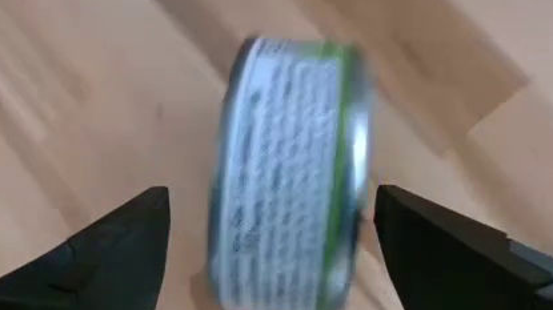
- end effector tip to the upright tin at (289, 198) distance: 0.016 m
